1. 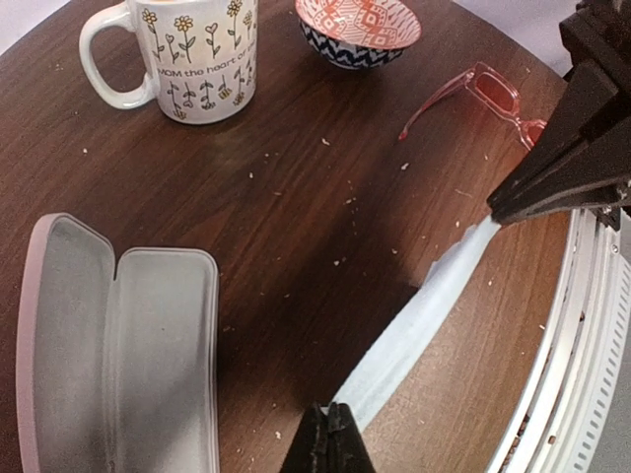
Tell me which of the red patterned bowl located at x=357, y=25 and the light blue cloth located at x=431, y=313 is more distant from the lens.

The red patterned bowl

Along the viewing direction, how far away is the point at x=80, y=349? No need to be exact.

15 centimeters

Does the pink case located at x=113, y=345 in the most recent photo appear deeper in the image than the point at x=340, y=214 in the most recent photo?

No

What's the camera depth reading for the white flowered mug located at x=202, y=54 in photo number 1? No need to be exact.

18 centimeters

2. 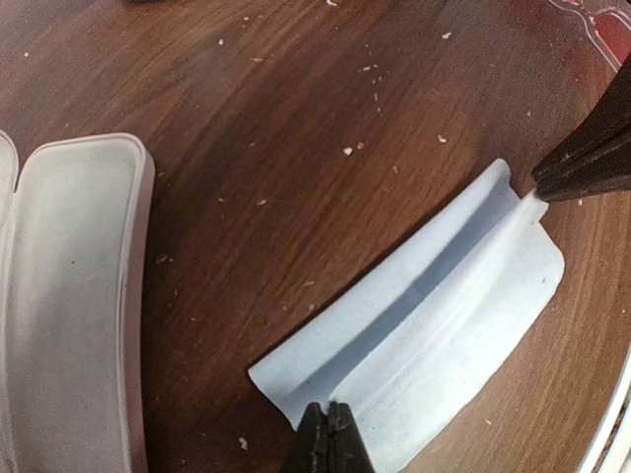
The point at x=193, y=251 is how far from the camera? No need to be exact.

12 centimeters

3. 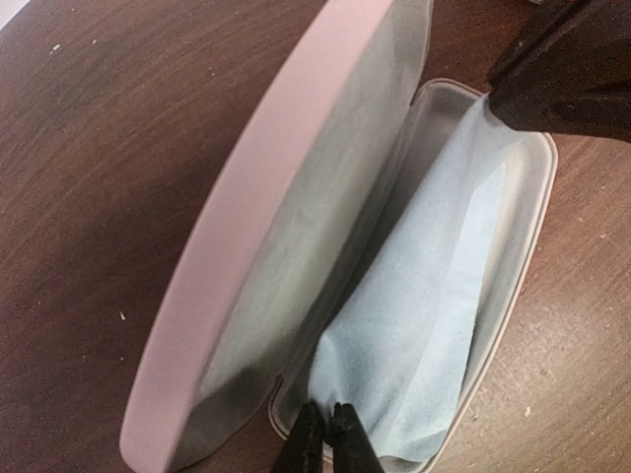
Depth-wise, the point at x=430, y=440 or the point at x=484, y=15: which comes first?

The point at x=430, y=440

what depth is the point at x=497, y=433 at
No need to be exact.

12 centimeters

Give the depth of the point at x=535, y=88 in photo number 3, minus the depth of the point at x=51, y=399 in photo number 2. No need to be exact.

-4 centimeters

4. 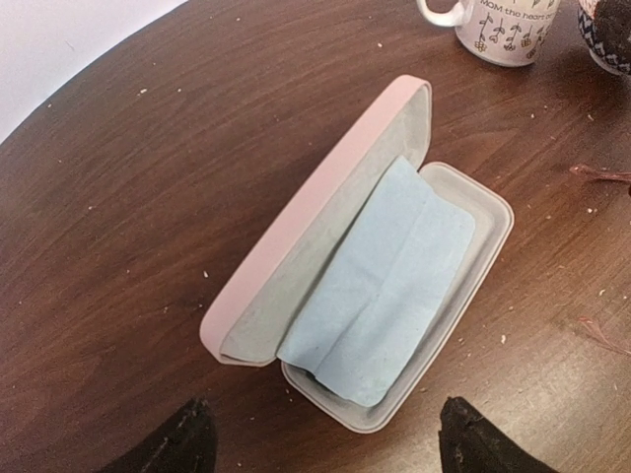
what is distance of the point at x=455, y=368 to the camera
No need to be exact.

17 centimeters

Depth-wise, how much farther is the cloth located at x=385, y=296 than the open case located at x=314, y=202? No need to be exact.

5 centimeters

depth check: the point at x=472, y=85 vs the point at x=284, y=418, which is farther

The point at x=472, y=85

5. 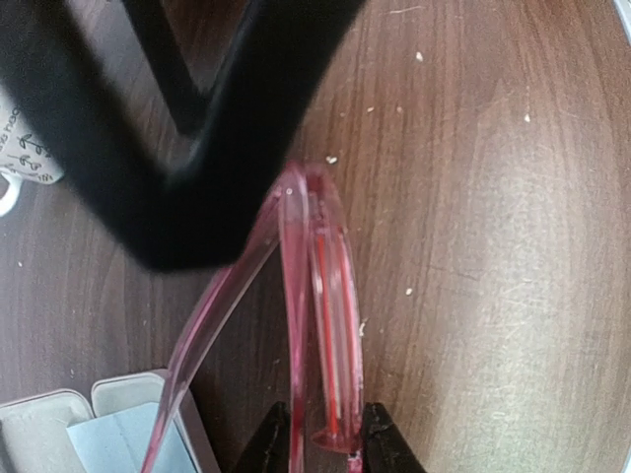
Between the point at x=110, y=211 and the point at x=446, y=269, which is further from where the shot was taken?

The point at x=446, y=269

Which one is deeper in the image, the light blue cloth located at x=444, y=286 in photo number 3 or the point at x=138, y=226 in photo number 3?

The point at x=138, y=226 in photo number 3

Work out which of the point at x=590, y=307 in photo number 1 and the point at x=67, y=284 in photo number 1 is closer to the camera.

The point at x=67, y=284 in photo number 1

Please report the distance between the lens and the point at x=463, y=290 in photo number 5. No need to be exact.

12 centimeters

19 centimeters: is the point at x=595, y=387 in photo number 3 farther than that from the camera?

No

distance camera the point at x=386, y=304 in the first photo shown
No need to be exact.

23 centimeters

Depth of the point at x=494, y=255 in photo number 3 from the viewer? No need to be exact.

13 centimeters

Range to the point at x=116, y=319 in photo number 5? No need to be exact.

16 centimeters

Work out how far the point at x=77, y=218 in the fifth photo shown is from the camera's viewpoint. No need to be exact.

18 centimeters

